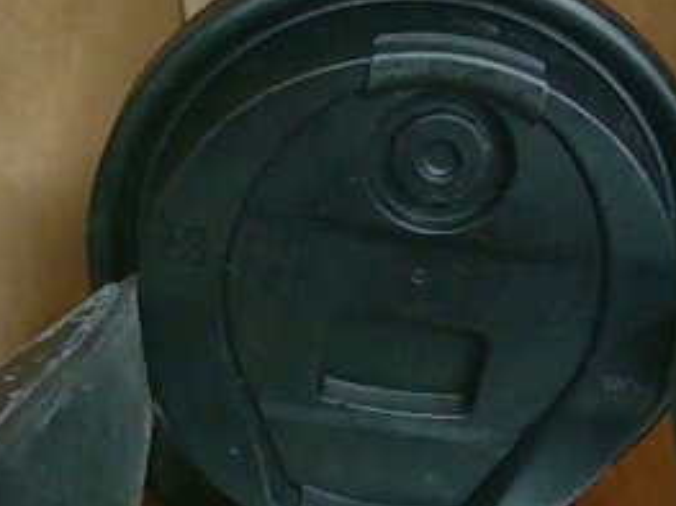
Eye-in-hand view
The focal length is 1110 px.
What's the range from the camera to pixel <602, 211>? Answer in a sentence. The camera depth at pixel <602, 211> is 13.4 centimetres.
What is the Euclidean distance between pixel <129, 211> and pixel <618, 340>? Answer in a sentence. Taking depth into account, pixel <129, 211> and pixel <618, 340> are 6.4 centimetres apart.
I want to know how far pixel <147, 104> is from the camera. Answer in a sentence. The estimated depth of pixel <147, 104> from the camera is 13.8 centimetres.
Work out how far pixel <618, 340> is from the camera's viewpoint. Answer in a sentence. Seen from the camera, pixel <618, 340> lies at a depth of 14.0 centimetres.
